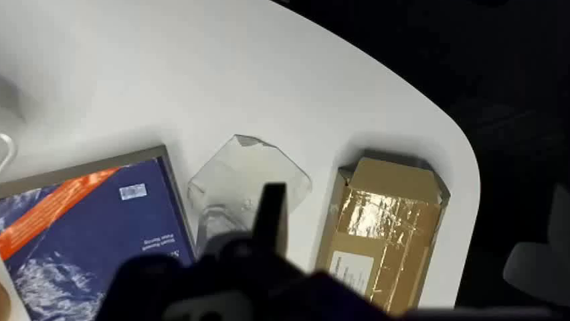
Input: Range to the tan box at <389, 238>? (Unit: millimetres)
Output: 604 mm
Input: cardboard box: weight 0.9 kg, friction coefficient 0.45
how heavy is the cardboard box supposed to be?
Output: the cardboard box is listed at 0.9 kg.
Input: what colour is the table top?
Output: the table top is white.
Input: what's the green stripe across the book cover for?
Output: the stripe on the book cover is orange, not green, and i can't tell what it's for.
Input: Which is further off, the book at <108, 231> or the spot at pixel <480, 124>?
Output: the spot at pixel <480, 124>
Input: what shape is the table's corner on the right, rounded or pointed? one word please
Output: rounded
Input: If I drew a straight line from the book at <108, 231> to the tan box at <389, 238>, how long would it be? (Unit: millimetres)
Output: 327 mm
